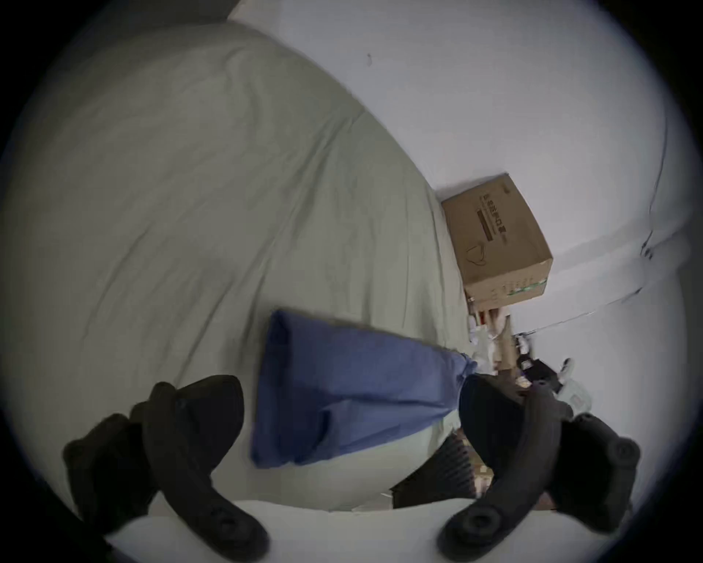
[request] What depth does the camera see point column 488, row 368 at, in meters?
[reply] Approx. 0.816 m.
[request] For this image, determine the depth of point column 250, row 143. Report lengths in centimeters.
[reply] Approx. 19.6 cm.
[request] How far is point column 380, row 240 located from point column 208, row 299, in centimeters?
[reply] Approx. 29.0 cm.
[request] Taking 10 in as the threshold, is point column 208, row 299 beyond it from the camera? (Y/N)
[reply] N.
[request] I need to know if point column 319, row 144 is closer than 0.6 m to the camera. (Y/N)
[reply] Y.
